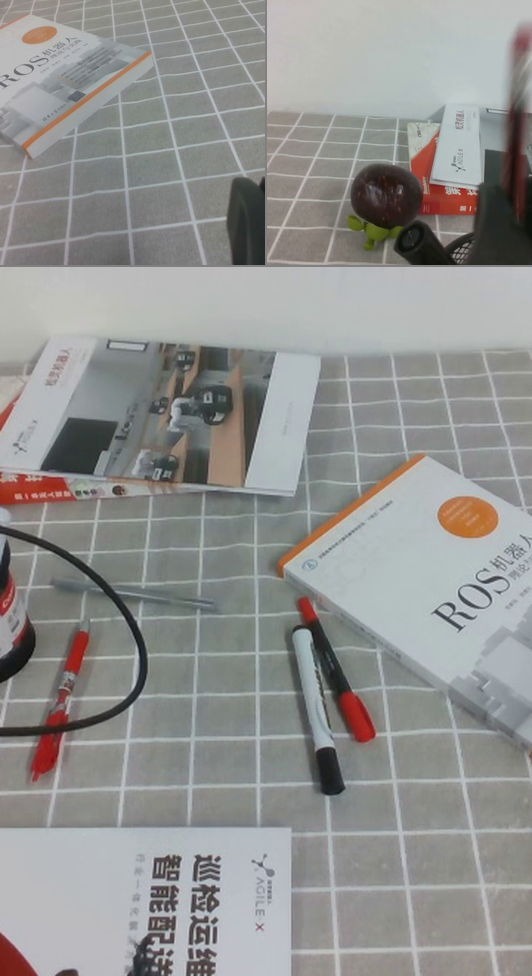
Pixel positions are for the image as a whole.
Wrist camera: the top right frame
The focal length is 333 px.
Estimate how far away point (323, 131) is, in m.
0.502
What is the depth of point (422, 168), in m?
0.392
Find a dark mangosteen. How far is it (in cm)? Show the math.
Position in the image: (386, 194)
Opposite edges: (353, 229), (410, 172)
Apparent span = sqrt((410 - 353)**2 + (229 - 172)**2) = 81 px
Actual span ~ 7.5 cm
Distance from the camera = focal length * actual span / apparent span = 333 * 7.5 / 81 = 30.8 cm
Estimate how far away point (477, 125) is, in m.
0.484
